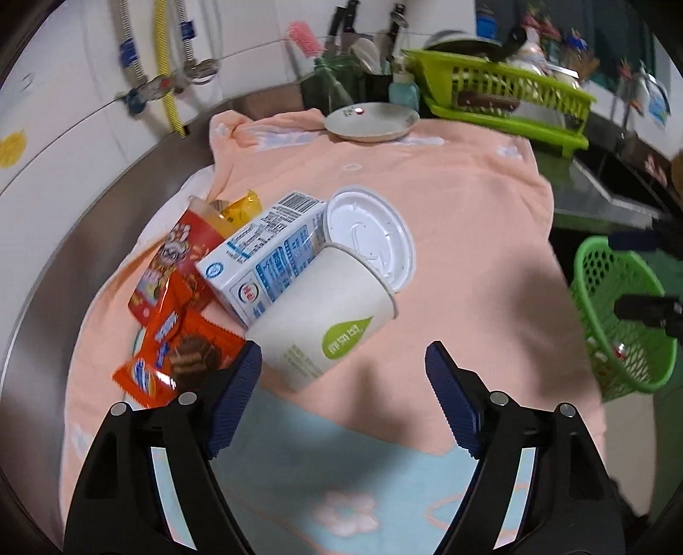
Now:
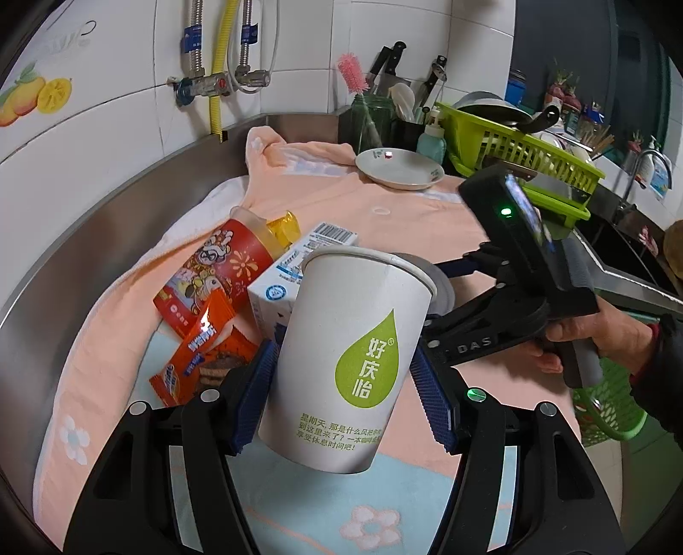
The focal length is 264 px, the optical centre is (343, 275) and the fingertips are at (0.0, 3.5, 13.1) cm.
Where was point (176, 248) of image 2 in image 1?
[148, 249]
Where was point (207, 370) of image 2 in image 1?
[176, 358]
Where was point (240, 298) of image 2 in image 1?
[205, 291]
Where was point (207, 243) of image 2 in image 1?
[167, 240]
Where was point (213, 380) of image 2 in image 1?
[184, 367]
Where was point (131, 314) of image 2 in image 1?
[115, 319]
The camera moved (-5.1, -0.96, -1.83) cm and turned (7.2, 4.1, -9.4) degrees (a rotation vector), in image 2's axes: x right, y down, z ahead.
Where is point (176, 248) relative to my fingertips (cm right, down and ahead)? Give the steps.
Match in image 1: (148, 249)
Lens distortion: too large to triangulate
Depth by eye ≈ 25.5 cm
Right of the camera ≈ -19.0 cm
Down from the camera ≈ -3.1 cm
Offset = (right, down, depth) - fingertips = (-19.0, -3.1, 25.5) - (0.0, 3.5, 13.1) = (-19.0, -6.6, 12.4) cm
Between the fingers? no
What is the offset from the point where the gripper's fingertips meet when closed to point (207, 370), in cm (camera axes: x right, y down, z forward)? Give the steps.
Match in image 1: (176, 358)
Lens distortion: too large to triangulate
Depth by eye ≈ 16.3 cm
Right of the camera ≈ -9.8 cm
Down from the camera ≈ 6.9 cm
Offset = (right, down, depth) - fingertips = (-9.8, 6.9, 16.3) - (0.0, 3.5, 13.1) = (-9.8, 3.4, 3.2) cm
Between the fingers? no
